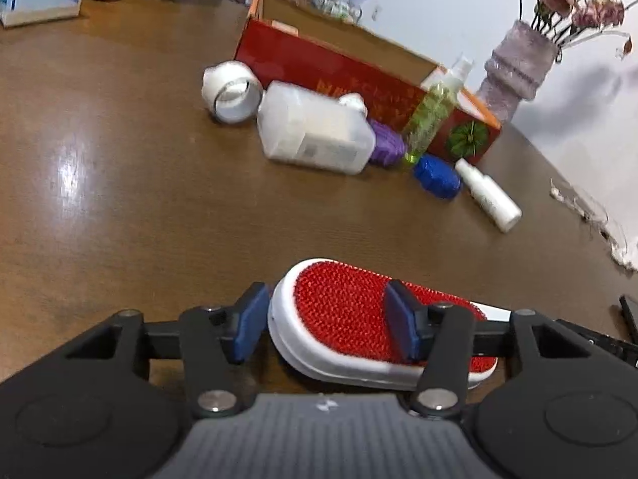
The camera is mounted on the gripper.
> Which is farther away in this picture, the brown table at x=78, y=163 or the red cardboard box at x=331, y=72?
The red cardboard box
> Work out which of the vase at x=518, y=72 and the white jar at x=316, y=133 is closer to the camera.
The white jar
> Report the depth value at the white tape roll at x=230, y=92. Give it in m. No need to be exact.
Approximately 0.29 m
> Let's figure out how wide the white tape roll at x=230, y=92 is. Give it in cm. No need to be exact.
Approximately 5 cm
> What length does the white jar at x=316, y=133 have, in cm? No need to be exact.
Approximately 10 cm
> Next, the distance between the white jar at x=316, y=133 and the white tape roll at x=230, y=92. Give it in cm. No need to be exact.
Approximately 8 cm
